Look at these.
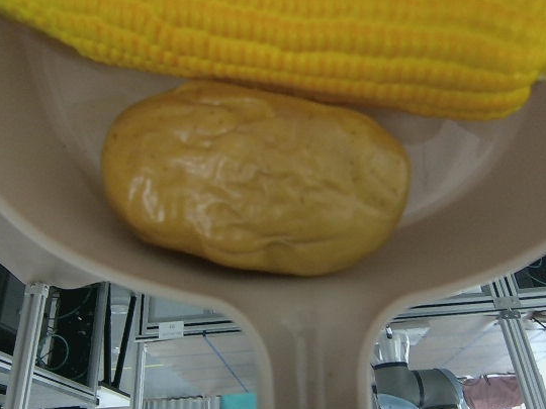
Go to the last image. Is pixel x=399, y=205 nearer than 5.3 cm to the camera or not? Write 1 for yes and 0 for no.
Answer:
0
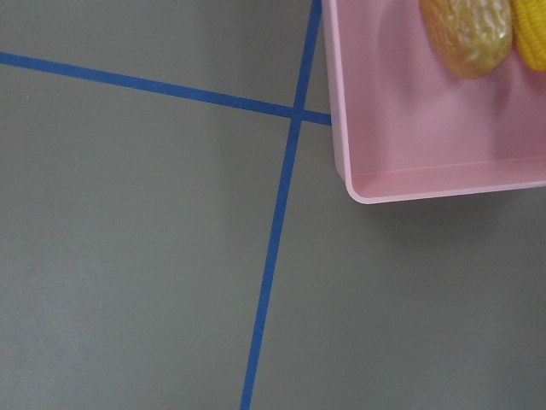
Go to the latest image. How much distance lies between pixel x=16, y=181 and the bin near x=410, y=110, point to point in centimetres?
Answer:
37.0
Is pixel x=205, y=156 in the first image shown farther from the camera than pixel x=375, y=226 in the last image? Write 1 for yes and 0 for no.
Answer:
0
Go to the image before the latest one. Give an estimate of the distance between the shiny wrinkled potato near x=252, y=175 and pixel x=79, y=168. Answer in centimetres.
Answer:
7.2
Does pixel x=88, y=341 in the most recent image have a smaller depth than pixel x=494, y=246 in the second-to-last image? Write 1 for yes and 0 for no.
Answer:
0
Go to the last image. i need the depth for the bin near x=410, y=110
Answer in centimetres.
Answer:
36.0
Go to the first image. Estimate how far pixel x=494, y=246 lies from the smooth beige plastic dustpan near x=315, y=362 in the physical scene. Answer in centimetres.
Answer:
6.2
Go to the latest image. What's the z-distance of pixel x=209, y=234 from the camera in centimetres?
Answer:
37.9
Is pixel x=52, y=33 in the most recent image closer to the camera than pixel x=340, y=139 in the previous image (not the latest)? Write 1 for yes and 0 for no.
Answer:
0
